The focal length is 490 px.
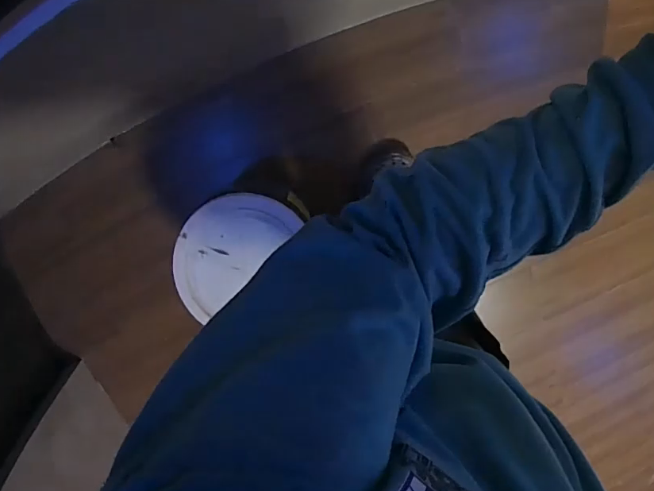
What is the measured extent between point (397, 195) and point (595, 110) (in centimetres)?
12.2

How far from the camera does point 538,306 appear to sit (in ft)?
4.695

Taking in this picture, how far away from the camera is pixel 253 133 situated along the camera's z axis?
52.14 inches

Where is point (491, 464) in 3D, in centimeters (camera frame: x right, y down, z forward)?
(10.4, 14.9, 29.0)

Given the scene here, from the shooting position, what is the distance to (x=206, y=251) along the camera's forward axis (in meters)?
0.993

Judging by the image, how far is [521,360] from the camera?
1.518 metres

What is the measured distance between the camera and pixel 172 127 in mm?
1300

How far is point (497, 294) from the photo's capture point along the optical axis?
1409 millimetres

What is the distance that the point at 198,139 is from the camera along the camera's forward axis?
1.328m

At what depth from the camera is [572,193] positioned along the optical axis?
0.244 meters

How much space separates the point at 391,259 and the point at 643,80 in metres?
0.171

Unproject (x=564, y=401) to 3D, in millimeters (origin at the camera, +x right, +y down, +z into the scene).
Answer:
(885, 604, 1629)

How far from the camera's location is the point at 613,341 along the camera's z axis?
1.494 m

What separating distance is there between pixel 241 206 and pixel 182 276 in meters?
0.191

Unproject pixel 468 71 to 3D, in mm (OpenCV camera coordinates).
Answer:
(353, -462, 1181)
